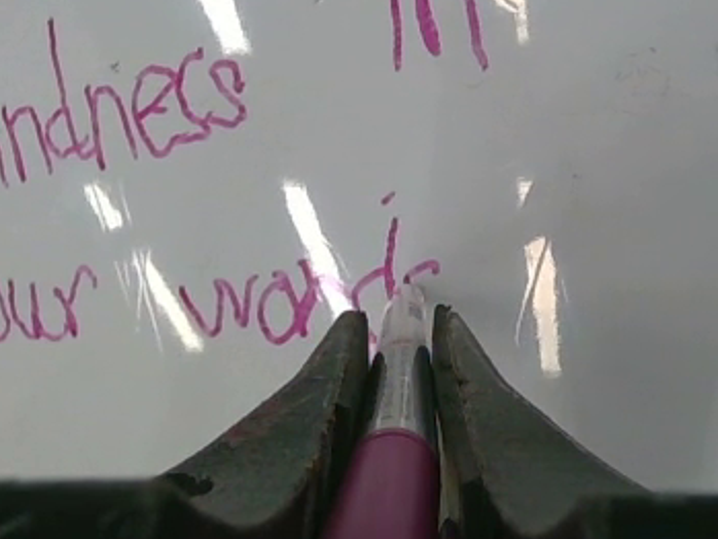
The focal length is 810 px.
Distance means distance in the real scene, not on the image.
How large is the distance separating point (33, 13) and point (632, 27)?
18.3 centimetres

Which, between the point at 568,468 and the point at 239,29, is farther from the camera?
the point at 239,29

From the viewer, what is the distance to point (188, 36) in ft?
0.761

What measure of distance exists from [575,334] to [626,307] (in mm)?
15

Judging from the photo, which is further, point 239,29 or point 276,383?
point 276,383

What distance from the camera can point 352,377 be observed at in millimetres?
114

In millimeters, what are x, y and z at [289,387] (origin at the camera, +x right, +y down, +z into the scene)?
(-9, 16, 109)

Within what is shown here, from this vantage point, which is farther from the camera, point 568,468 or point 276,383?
point 276,383

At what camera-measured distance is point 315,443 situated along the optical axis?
0.090 m

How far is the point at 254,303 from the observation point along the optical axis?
24.5cm

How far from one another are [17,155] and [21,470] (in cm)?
11.6

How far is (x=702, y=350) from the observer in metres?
0.188

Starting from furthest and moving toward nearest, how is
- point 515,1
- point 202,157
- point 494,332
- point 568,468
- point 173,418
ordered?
1. point 173,418
2. point 202,157
3. point 494,332
4. point 515,1
5. point 568,468

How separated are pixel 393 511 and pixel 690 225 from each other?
0.430ft

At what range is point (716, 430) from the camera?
0.625 ft

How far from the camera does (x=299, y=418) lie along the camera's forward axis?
0.097 m

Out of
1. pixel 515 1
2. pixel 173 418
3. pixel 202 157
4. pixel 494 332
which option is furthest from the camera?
pixel 173 418

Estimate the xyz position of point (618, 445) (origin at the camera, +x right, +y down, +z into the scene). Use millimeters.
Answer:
(66, 45, 203)

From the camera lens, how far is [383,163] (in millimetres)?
214

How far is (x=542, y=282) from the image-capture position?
0.202m

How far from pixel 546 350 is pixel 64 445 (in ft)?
0.590

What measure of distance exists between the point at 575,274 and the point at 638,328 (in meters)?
0.020

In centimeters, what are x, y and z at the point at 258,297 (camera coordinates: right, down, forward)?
(-2.9, 0.8, 24.4)
